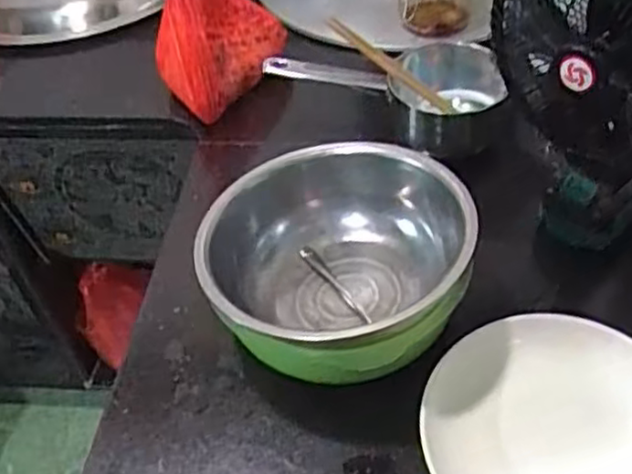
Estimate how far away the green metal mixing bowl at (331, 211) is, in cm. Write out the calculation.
Opposite edges: (193, 262), (473, 262)
Actual span ≈ 25.1 cm
Span in pixels = 473 - 193 = 280 px
Focal length ≈ 730 px
Distance = focal length * actual span / span in pixels = 730 * 25.1 / 280 = 65.4 cm
